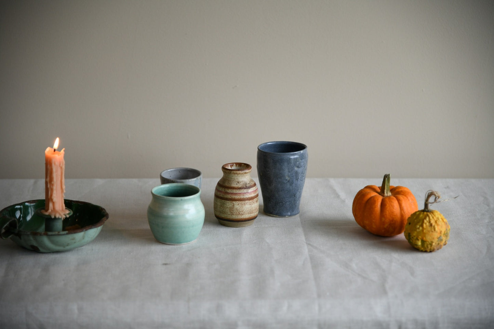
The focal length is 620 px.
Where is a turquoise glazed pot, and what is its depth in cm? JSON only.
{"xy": [176, 213], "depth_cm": 84.8}
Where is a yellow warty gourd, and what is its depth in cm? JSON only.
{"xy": [427, 227], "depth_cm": 83.6}
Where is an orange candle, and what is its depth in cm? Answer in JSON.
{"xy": [54, 182], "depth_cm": 81.1}
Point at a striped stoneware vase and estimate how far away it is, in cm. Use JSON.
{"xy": [236, 196], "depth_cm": 91.2}
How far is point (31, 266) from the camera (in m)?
0.807
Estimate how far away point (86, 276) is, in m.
0.788
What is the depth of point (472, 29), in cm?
121.2
